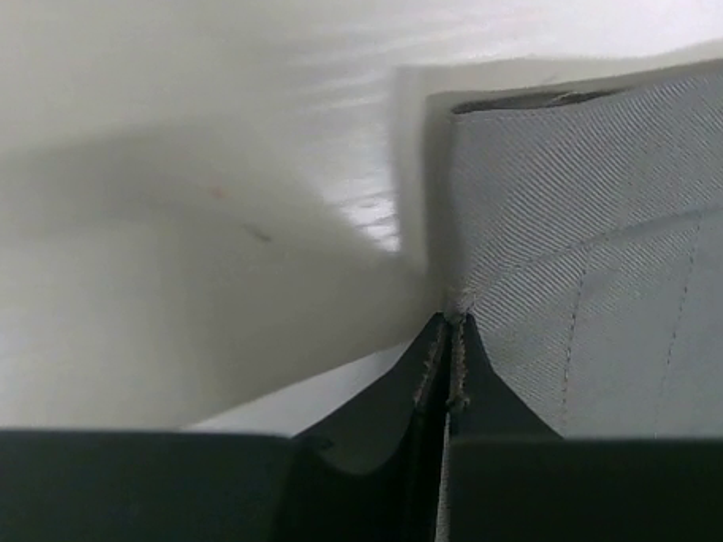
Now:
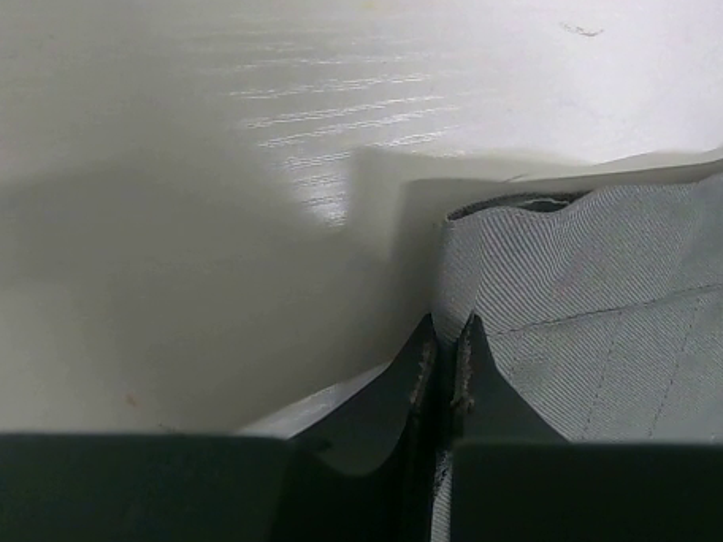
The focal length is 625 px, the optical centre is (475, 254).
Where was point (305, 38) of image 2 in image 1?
out of view
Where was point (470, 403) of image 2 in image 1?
on the gripper
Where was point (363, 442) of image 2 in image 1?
on the gripper
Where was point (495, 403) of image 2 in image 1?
on the gripper
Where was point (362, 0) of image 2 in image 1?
out of view
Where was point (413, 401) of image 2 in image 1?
on the gripper
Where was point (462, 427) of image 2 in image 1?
on the gripper
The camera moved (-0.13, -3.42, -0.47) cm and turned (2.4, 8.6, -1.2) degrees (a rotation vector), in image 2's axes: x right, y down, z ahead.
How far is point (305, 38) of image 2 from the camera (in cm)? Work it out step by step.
Match in image 1: out of view, so can't triangulate
Estimated depth ≈ 10.2 cm
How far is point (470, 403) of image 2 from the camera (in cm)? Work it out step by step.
Match in image 1: it moves with the camera, so can't triangulate
Estimated depth ≈ 9.1 cm
